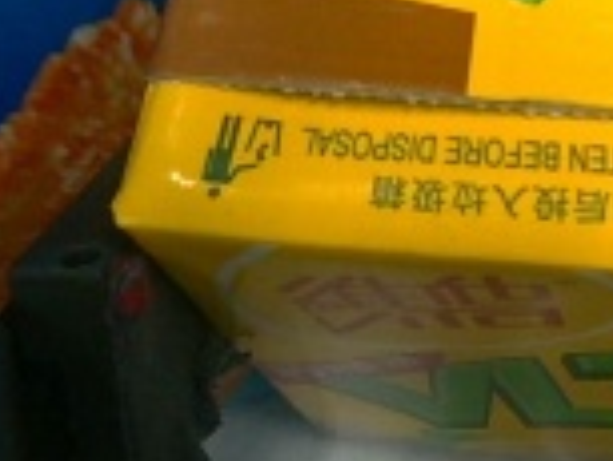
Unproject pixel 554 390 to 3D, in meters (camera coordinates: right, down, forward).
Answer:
(0.025, 0.016, 0.086)

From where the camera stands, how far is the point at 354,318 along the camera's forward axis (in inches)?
2.81

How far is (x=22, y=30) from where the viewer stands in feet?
0.24

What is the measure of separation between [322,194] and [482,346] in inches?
1.01

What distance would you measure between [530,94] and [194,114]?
22 mm

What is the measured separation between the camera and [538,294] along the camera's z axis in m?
0.06

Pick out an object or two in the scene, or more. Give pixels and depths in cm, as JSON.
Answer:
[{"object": "yellow drink carton", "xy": [574, 130], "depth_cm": 5.4}]

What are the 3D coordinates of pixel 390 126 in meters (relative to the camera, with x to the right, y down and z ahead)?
(0.006, -0.007, 0.056)

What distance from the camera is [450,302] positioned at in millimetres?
63

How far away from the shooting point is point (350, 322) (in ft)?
0.24

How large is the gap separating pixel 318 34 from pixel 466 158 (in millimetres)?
13

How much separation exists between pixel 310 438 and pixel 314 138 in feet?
0.40

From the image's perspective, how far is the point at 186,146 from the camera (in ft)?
0.19

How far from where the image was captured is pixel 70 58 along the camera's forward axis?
0.08m

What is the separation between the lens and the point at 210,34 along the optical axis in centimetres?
6.1
